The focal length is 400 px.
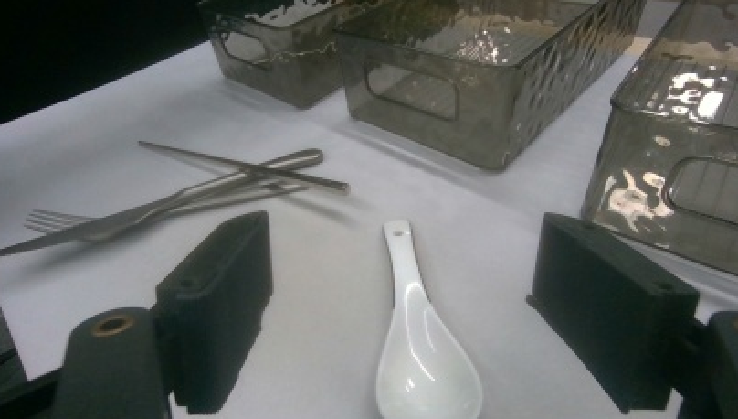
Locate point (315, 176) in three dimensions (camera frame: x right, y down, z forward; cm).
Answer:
(-4.0, -2.5, 30.0)

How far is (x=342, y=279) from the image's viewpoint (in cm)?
22.7

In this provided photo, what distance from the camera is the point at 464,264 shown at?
224 millimetres

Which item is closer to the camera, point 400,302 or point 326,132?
point 400,302

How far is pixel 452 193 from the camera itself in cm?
26.8

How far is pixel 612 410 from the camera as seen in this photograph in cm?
16.2

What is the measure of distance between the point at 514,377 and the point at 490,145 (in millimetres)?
145

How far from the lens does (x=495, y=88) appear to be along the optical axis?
23.3 cm

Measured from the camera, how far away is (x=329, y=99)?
1.256 feet

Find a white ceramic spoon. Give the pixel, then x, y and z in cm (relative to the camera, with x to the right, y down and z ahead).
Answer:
(421,346), at (2.5, 6.5, 18.8)

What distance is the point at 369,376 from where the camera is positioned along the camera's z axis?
185 mm

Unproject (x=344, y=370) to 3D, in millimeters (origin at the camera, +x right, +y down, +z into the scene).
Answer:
(-12, 76, 188)

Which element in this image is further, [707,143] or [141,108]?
[141,108]

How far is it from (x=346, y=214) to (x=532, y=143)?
0.15 m

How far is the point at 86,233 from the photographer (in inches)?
10.28

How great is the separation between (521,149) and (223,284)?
0.840 ft

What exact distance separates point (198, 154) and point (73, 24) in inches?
16.80

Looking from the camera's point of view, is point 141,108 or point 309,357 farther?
point 141,108
